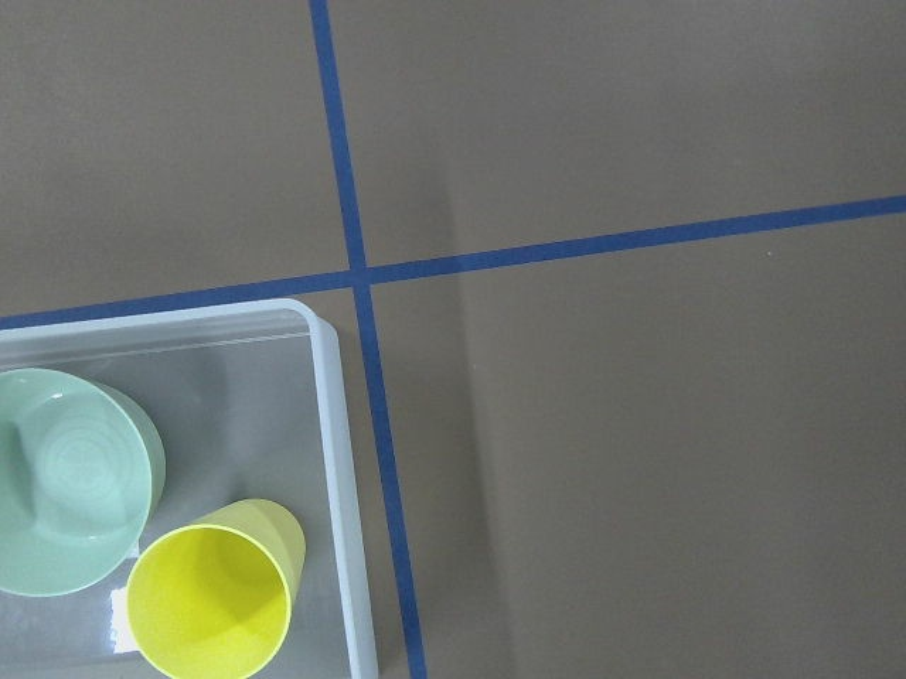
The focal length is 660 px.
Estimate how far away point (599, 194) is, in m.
0.378
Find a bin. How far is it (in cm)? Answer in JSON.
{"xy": [340, 467], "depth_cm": 30.7}
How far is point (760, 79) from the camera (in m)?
0.378
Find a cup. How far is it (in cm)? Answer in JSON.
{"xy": [214, 603], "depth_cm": 35.4}
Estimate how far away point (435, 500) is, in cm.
38.1
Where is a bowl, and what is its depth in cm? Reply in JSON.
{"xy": [70, 481], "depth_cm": 37.8}
